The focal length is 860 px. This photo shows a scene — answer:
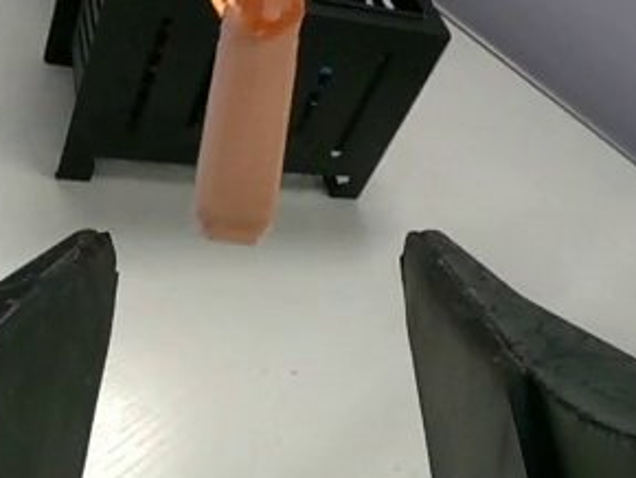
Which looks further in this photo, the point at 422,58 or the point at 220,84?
the point at 422,58

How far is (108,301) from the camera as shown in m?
0.149

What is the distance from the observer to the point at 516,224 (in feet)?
1.938

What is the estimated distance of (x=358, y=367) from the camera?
1.486 feet

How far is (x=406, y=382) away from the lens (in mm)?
458

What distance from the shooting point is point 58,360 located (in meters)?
0.118

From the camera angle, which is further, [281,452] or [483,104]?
[483,104]

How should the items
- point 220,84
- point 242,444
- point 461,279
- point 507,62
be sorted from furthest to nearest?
point 507,62 → point 242,444 → point 220,84 → point 461,279

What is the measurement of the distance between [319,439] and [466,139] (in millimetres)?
304

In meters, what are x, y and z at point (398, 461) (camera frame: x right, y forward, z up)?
(0.038, 0.422, -0.105)

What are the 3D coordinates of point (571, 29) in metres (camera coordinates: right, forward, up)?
(0.228, 0.765, 0.189)

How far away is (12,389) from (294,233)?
1.320 feet

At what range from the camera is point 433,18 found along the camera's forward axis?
46.1 cm

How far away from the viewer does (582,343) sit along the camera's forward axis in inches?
3.77

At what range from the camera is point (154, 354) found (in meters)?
0.409

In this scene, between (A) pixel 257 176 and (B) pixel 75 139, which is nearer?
(A) pixel 257 176

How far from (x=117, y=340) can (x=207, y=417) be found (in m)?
0.055

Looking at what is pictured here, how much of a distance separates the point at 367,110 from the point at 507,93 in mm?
274

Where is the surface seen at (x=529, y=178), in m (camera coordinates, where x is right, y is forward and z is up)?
(0.156, 0.636, 0.045)

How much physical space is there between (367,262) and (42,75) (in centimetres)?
22.5

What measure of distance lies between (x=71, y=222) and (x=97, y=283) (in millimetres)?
315

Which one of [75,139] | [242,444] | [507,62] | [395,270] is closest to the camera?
[242,444]

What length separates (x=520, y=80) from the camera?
73.7 centimetres
